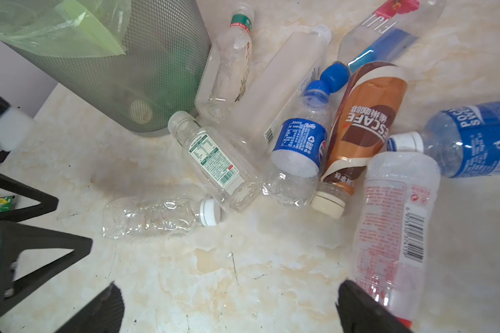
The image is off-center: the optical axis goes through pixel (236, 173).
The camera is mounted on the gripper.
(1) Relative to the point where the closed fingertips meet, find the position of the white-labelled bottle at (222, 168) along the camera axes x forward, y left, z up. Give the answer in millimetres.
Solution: (161, 7, 50)
